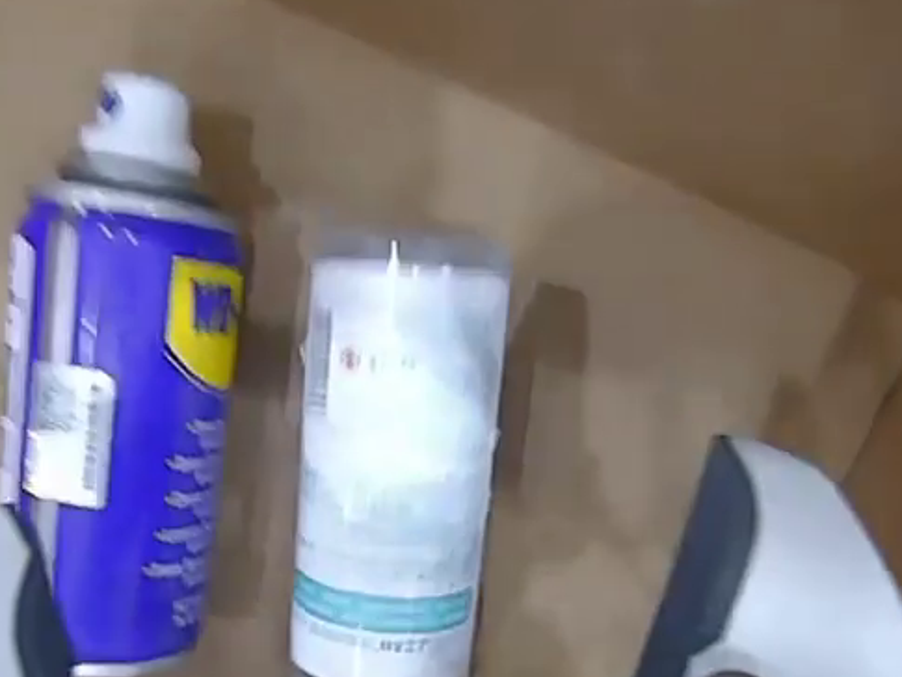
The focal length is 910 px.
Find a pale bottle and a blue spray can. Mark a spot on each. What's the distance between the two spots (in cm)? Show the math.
Pale bottle: at (398, 477), depth: about 16.9 cm
Blue spray can: at (125, 436), depth: about 17.5 cm
Difference across the image: about 5.3 cm
Depth difference = 17.5 - 16.9 = 0.6 cm
Straight-line distance = sqrt(difference across the image^2 + depth difference^2) = sqrt(5.3^2 + 0.6^2) = 5.3 cm
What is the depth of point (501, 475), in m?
0.212
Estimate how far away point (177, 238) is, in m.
0.173
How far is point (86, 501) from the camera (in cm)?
17.5
